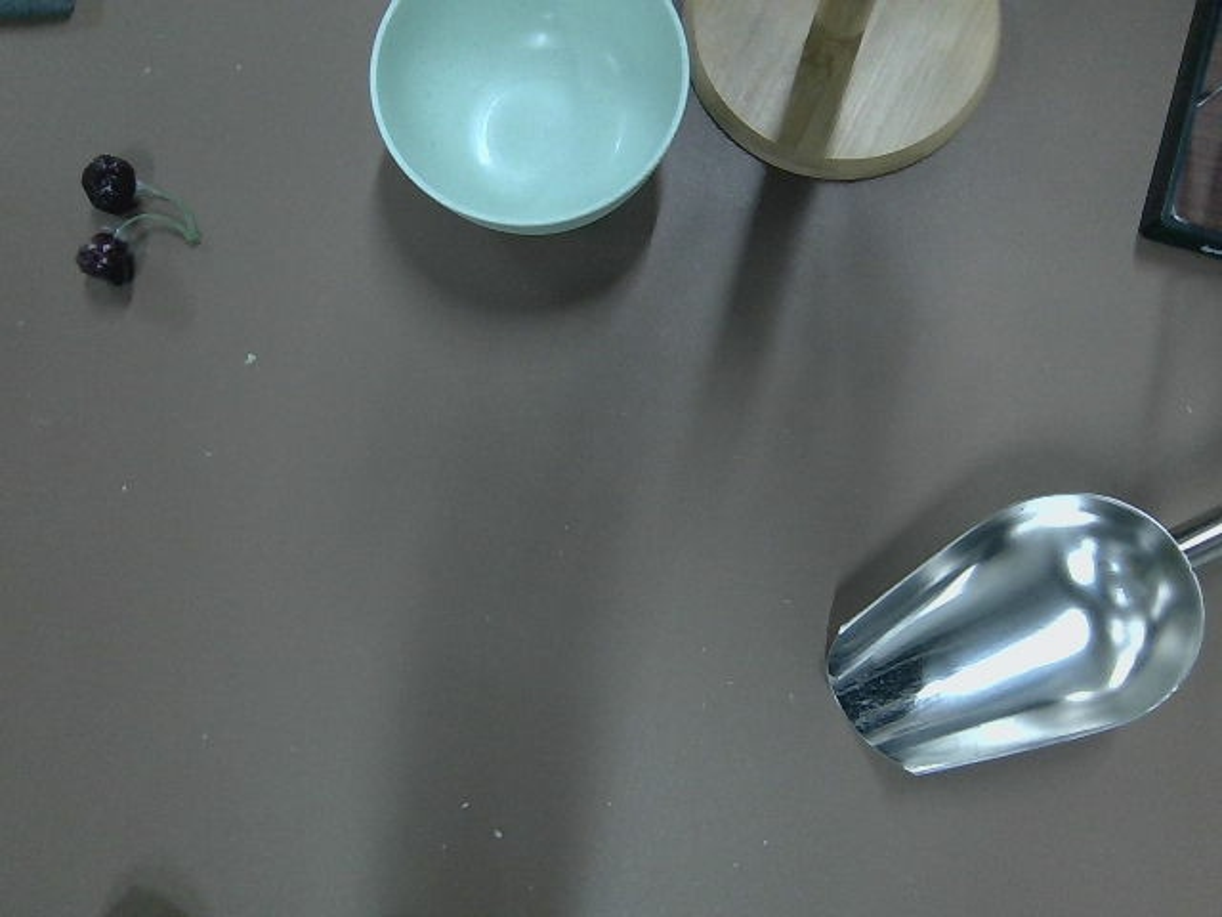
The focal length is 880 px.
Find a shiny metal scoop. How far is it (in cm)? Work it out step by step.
Pixel: (1054, 621)
Opposite edges: (1003, 510), (1060, 740)
Size in the image = √((1060 - 1003)² + (740 - 510)²) = 237 px
Actual size ≈ 10.0 cm
Depth = focal length · actual size / size in the image = 880 · 10.0 / 237 = 37.1 cm
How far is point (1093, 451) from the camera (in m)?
0.403
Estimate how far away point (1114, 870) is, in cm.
38.3
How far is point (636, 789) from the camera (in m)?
0.393
